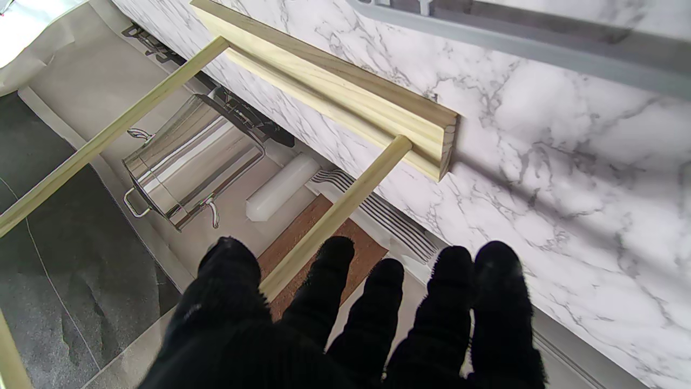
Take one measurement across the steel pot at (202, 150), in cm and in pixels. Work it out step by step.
True span ≈ 27.6 cm
Opposite edges: (152, 209), (220, 105)
Span in pixels = √((220 − 152)² + (209 − 105)²) = 124 px
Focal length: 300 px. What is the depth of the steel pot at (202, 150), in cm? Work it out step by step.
Distance = focal length × true span ÷ span in pixels = 300 × 27.6 ÷ 124 = 66.8 cm
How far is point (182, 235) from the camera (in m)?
0.549
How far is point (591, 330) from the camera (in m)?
0.317
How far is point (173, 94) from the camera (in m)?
0.710
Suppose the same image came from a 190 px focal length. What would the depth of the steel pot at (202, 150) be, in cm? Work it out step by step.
Distance = focal length × true span ÷ span in pixels = 190 × 27.6 ÷ 124 = 42.3 cm
